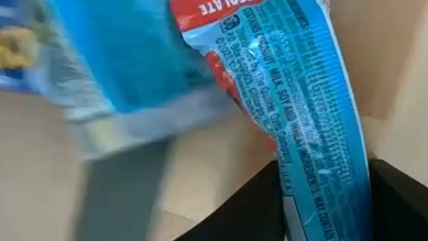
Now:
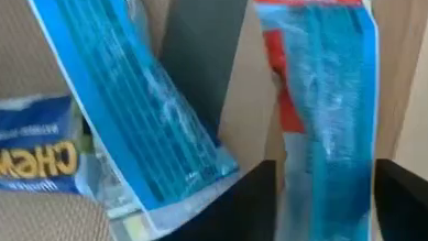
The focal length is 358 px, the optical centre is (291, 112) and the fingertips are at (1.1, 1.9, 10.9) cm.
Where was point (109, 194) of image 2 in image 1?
[72, 90]
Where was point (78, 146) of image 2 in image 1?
[35, 35]
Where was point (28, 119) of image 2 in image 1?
out of view
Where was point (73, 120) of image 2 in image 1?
[25, 3]
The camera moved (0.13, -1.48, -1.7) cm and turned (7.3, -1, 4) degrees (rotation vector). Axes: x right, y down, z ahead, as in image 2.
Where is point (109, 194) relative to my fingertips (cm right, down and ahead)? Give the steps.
In image 1: (72, 90)
Lens distortion: small
Corrected for the turn = (72, 90) rotated by (-7.3, 1, -4) degrees = (80, 151)
Parallax in y = 151 - 194 = -43 px
Pixels from centre = 151 - 112 = 39 px
Depth = (focal length × move down - pixels from centre × move ahead) / parallax = (358 × (-1.48) - 39 × (-1.7)) / (-43) = (-529.84 - (-66.3)) / (-43) = -463.54 / (-43) = 10.8 cm
Right of the camera = (x - centre x) × depth / focal length = (109 - 291) × 10.8 / 358 = -5.5 cm
Down from the camera = (y - centre y) × depth / focal length = (194 - 112) × 10.8 / 358 = 2.5 cm
Offset = (right, down, depth) - fingertips = (-5.5, 2.5, 10.8) - (1.1, 1.9, 10.9) = (-6.6, 0.6, -0.1) cm
Between the fingers? no
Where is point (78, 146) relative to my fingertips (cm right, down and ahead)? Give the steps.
In image 1: (35, 35)
Lens distortion: small
Corrected for the turn = (35, 35) rotated by (-7.3, 1, -4) degrees = (45, 99)
Parallax in y = 99 - 146 = -47 px
Pixels from centre = 99 - 112 = -13 px
Depth = (focal length × move down - pixels from centre × move ahead) / parallax = (358 × (-1.48) - (-13) × (-1.7)) / (-47) = (-529.84 - 22.1) / (-47) = -551.94 / (-47) = 11.7 cm
Right of the camera = (x - centre x) × depth / focal length = (78 - 291) × 11.7 / 358 = -7.0 cm
Down from the camera = (y - centre y) × depth / focal length = (146 - 112) × 11.7 / 358 = 1.1 cm
Offset = (right, down, depth) - fingertips = (-7.0, 1.1, 11.7) - (1.1, 1.9, 10.9) = (-8.1, -0.8, 0.8) cm
Between the fingers? no
